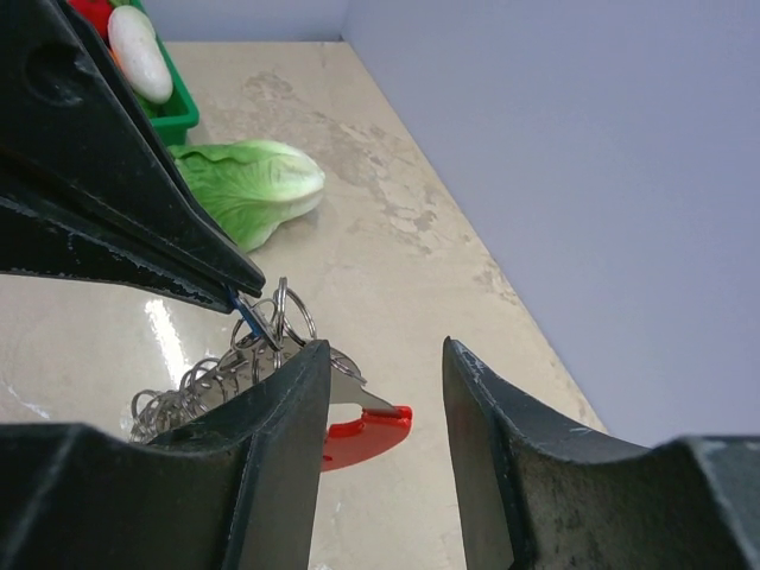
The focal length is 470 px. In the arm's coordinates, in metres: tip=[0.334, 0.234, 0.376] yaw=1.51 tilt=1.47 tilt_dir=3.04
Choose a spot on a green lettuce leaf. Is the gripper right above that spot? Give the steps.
Green lettuce leaf: at (254, 184)
Spot straight below the gripper: (242, 511)
Offset right in the image: about -0.051 m (measured in the arm's xy plane; from this camera angle, the point appears right of the landing spot)
Offset up in the image: about 0.317 m
Image right, in the arm's axes = (cos(yaw), sin(yaw)) = (cos(1.51), sin(1.51)) = (0.061, 0.998)
Image up, in the arm's axes = (-sin(yaw), cos(yaw)) = (-0.998, 0.061)
Move = offset right * image right + offset up * image up = -0.051 * (0.061, 0.998) + 0.317 * (-0.998, 0.061) = (-0.319, -0.032) m
Target = tip + move = (0.334, 0.234) + (-0.319, -0.032) = (0.015, 0.202) m
Length of the move = sqrt((-0.319)^2 + (-0.032)^2) = 0.321 m
Lined up (within 0.02 m)? 0.321 >= 0.02, so no
